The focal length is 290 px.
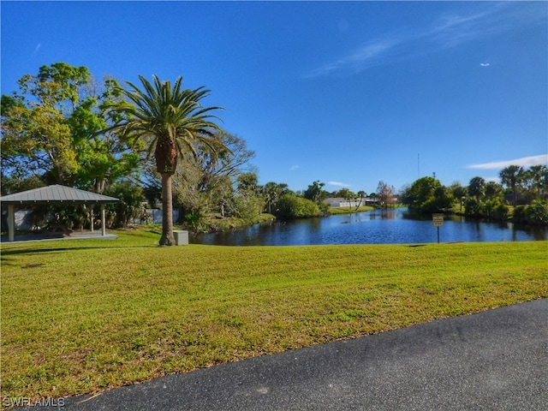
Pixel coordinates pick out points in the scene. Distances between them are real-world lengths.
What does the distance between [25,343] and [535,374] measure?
19.2 feet

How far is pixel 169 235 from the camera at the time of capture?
14.2 metres

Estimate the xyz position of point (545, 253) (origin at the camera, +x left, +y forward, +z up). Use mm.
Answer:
(-8769, 9500, -1538)

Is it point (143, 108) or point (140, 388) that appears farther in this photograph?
point (143, 108)

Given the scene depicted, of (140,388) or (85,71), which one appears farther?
(85,71)

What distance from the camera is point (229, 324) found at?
13.6ft

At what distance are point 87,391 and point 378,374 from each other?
9.09ft

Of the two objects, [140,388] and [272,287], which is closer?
[140,388]

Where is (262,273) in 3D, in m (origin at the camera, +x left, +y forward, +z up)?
(0.31, 7.85, -1.82)

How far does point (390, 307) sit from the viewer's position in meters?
4.59

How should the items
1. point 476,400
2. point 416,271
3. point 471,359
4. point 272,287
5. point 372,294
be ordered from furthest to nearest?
1. point 416,271
2. point 272,287
3. point 372,294
4. point 471,359
5. point 476,400

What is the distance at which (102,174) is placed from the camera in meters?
21.2

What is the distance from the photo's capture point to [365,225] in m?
38.1

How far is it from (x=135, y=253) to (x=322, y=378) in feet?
31.6

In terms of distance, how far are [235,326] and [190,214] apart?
89.0 ft

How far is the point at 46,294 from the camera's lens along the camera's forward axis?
6184mm

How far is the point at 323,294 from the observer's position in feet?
17.6

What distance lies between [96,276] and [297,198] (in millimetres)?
54633

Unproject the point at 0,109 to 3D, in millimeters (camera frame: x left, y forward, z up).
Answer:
(16832, 18062, 5927)

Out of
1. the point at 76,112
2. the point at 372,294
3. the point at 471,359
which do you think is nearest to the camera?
the point at 471,359

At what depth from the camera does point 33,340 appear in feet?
12.9

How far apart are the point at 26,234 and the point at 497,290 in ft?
79.8

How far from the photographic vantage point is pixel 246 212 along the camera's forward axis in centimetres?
3550
